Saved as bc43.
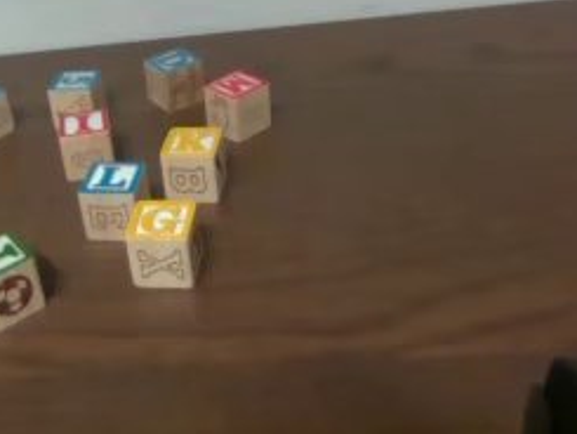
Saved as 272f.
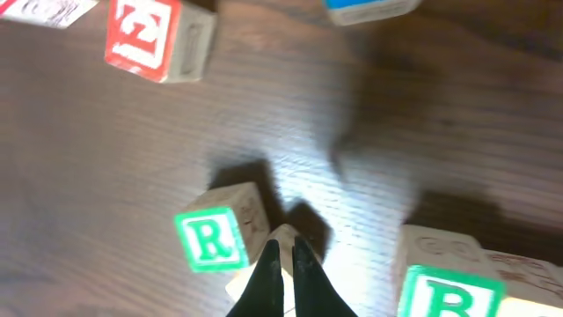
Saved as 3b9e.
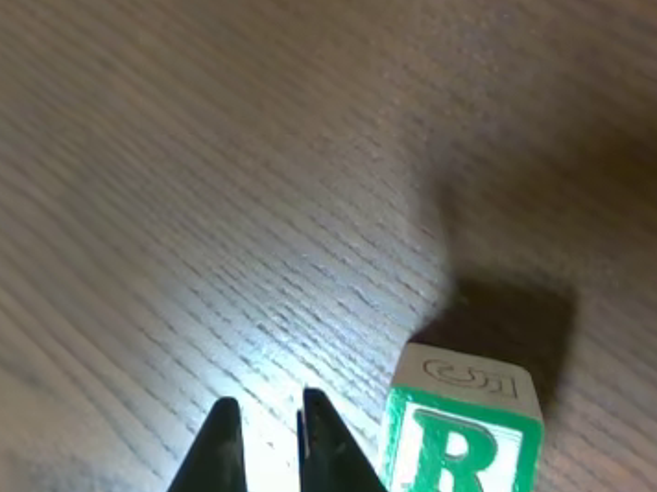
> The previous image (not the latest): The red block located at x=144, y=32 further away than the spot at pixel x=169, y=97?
no
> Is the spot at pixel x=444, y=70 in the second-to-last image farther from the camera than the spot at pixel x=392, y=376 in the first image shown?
no
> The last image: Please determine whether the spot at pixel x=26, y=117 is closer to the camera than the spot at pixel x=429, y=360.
no
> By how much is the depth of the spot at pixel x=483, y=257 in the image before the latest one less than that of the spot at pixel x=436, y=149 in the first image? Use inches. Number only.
13.7
